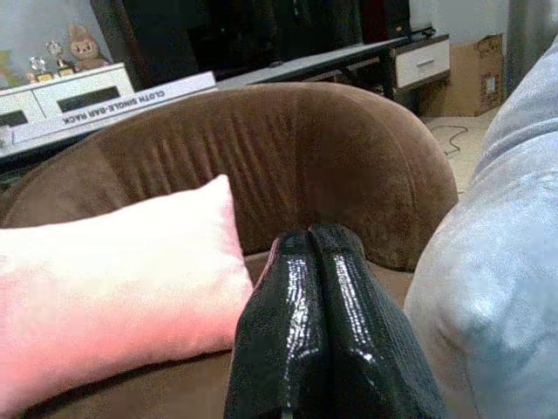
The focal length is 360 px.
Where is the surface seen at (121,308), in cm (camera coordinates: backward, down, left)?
(-49.1, 14.0, 21.9)

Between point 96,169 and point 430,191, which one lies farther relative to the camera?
point 96,169

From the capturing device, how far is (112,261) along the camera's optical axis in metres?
0.52

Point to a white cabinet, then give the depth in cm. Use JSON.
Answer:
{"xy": [66, 92], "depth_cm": 136.4}

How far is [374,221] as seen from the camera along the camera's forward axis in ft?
2.07

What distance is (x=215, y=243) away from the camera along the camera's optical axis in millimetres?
544

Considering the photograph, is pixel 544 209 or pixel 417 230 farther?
pixel 417 230

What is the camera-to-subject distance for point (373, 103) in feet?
2.20

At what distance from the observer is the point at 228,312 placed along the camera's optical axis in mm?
504

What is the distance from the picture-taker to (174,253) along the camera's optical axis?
526mm

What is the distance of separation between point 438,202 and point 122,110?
3.439ft

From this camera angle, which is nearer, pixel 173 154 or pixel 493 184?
pixel 493 184

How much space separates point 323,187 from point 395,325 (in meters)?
0.66

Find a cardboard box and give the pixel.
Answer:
(475, 73)

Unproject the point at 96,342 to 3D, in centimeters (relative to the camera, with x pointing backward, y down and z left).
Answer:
(-48.4, 18.5, 25.0)

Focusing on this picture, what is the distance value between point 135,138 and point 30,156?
0.847 ft

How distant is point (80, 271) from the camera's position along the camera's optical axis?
1.666 feet

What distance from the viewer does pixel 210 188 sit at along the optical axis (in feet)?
1.99

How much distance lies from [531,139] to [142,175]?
0.71 metres
